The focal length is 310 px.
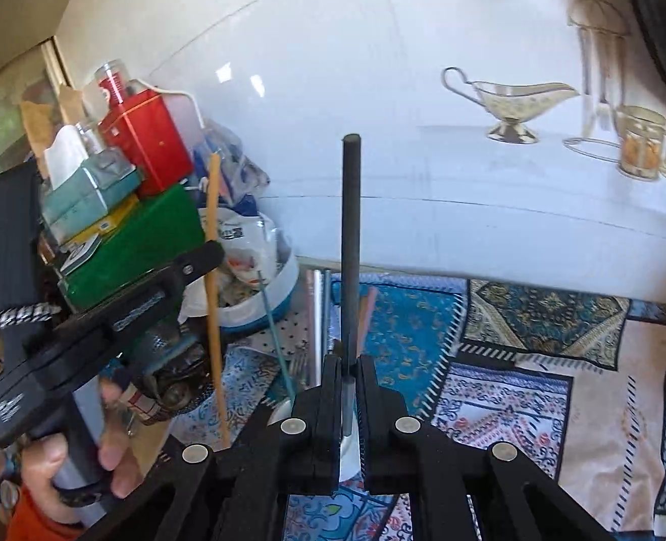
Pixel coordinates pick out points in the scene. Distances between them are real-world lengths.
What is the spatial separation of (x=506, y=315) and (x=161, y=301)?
41.3 centimetres

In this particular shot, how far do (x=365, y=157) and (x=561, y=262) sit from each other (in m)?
0.273

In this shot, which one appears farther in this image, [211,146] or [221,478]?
[211,146]

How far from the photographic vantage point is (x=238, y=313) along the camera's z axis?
1.386ft

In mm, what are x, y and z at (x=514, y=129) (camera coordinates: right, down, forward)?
(174, -140, 243)

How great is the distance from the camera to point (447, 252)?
39.3 cm

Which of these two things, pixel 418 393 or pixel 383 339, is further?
pixel 383 339

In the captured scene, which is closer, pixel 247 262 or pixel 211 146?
pixel 211 146

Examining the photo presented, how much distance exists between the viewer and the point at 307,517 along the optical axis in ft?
0.885

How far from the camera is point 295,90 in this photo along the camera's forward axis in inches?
13.03

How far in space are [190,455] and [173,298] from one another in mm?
93

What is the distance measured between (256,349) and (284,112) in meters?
0.330

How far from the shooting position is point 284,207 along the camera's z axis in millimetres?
491

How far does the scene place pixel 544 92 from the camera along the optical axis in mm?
200

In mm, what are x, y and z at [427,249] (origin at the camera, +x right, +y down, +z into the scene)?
(128, -29, 408)

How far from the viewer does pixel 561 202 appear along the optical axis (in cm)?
26.1

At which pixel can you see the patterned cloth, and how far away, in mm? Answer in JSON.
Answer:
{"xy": [528, 399], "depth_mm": 296}

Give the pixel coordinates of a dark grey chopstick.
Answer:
[352, 237]

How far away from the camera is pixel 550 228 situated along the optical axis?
0.945 ft
